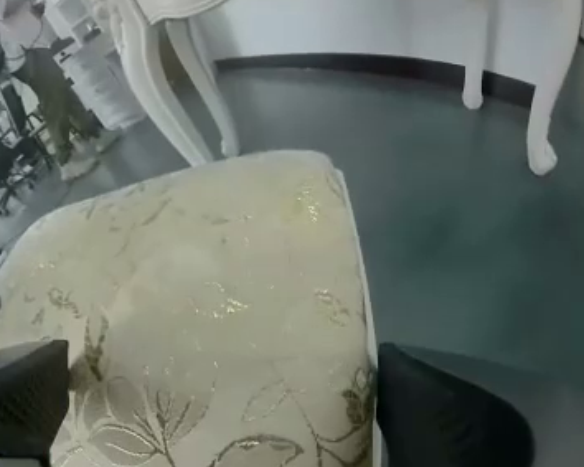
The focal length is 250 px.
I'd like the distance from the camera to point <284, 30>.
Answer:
I'd estimate 1.342 meters.
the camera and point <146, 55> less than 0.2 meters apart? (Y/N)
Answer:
N.
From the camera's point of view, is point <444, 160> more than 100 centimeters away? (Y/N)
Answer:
N.
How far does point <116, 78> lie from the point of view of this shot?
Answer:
About 1.451 meters.
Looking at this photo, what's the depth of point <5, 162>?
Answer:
Roughly 1.583 meters.
